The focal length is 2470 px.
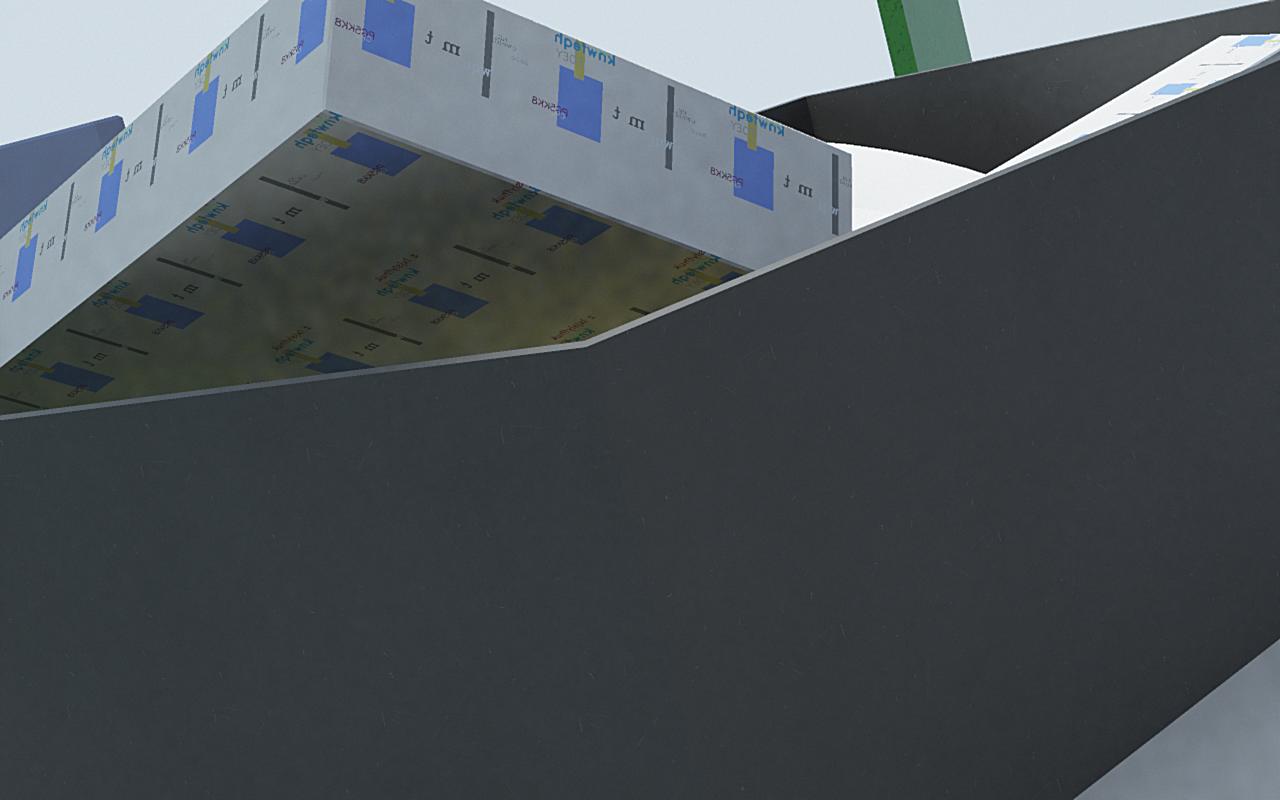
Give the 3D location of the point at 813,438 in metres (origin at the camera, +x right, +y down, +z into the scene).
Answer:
(0.043, 0.010, 0.611)

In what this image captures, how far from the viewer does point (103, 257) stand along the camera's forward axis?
2.506 ft

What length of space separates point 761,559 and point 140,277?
252mm

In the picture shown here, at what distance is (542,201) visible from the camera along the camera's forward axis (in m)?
0.699

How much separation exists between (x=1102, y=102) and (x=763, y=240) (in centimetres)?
44.0

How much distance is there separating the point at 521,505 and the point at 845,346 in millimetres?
97

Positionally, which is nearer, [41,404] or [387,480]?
[387,480]

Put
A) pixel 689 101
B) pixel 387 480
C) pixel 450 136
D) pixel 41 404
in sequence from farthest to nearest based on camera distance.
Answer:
pixel 41 404 > pixel 689 101 > pixel 450 136 > pixel 387 480

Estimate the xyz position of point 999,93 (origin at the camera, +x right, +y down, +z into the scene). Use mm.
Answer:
(170, -145, 1170)

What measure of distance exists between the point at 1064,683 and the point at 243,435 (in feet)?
0.770

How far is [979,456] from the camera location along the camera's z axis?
2.171ft

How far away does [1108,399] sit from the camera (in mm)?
710

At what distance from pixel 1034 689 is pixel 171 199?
288mm

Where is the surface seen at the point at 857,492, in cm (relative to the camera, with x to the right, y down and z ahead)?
(5.5, 2.3, 62.3)

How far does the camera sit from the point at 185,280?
0.753 m

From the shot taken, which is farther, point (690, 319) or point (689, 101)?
point (689, 101)

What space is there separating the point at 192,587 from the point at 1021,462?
0.757 feet

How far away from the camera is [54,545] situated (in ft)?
2.365

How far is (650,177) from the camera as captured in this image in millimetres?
722

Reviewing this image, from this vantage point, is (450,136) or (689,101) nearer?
(450,136)

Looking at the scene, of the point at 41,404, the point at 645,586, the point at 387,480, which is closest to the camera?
the point at 645,586

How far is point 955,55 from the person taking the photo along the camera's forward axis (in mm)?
3303

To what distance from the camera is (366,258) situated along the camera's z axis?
735 millimetres
